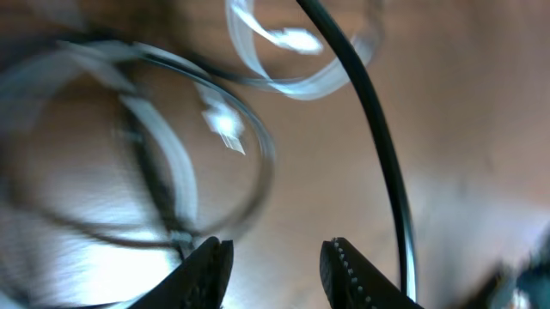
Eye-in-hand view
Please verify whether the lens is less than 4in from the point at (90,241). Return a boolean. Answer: false
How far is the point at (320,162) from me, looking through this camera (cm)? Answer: 22cm
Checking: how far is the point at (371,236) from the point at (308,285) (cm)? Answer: 8cm
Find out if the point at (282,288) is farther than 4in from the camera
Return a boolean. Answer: true
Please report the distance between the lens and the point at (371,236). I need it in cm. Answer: 27cm
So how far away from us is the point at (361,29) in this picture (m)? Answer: 0.22m
